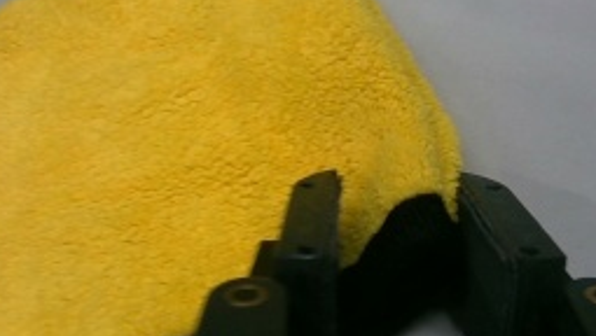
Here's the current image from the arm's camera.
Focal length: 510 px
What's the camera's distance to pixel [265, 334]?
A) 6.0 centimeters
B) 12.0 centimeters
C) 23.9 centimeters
A
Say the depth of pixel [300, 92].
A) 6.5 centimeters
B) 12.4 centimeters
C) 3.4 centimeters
B
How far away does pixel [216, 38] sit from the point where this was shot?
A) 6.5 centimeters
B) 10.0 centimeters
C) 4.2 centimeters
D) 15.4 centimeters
D
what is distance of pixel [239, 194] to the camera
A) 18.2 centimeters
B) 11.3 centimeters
B
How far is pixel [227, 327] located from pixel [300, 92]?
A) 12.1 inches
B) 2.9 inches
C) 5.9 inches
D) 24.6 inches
B
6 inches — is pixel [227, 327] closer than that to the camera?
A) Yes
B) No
A
